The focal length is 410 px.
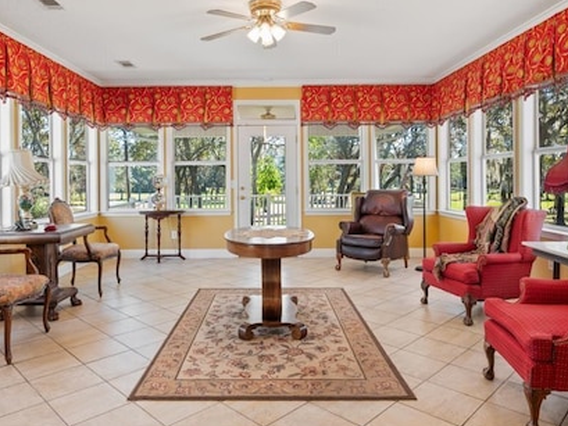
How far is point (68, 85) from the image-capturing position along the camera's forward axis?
15.8 feet

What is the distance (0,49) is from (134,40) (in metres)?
1.20

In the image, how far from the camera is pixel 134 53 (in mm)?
4510

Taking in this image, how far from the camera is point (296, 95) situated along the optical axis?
5970mm

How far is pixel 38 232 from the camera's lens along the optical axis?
3.44 m

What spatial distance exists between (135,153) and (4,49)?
2621mm

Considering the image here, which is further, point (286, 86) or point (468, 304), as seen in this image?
point (286, 86)

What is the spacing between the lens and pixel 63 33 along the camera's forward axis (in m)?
3.84

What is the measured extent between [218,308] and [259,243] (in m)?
1.14

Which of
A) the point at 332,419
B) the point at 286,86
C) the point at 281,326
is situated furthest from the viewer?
the point at 286,86

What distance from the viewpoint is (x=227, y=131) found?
237 inches

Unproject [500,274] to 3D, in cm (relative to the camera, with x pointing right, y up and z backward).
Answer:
(173, -48, -344)

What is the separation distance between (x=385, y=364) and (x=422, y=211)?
12.5ft

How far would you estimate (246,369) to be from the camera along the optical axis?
8.64 ft

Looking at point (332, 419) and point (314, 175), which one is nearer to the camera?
point (332, 419)

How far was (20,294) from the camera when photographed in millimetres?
2830

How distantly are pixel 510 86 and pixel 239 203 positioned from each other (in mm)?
3693

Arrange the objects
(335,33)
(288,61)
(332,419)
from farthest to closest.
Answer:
(288,61)
(335,33)
(332,419)

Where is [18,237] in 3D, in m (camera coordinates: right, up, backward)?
(-2.14, -0.20, -3.23)

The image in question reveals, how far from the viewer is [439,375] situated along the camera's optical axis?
261 centimetres

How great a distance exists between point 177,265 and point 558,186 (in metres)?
4.40

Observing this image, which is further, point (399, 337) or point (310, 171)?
point (310, 171)

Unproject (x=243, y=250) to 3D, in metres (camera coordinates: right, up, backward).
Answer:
(-0.30, -0.26, -2.98)
